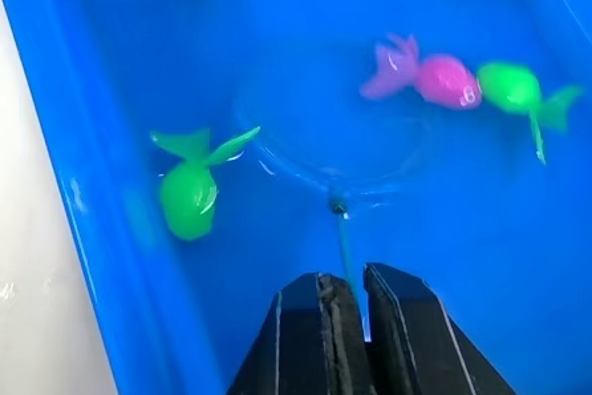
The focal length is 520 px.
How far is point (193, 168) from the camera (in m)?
0.139
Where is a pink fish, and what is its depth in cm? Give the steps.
Location: (444, 81)
Opposite edges: (377, 66), (474, 77)
Span in pixels = sqrt((474 - 377)^2 + (77 - 66)^2) = 98 px
True span: about 3.3 cm
Distance from the camera = focal length * true span / span in pixels = 520 * 3.3 / 98 = 17.5 cm
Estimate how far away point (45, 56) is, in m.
0.110
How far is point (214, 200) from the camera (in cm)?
13.9
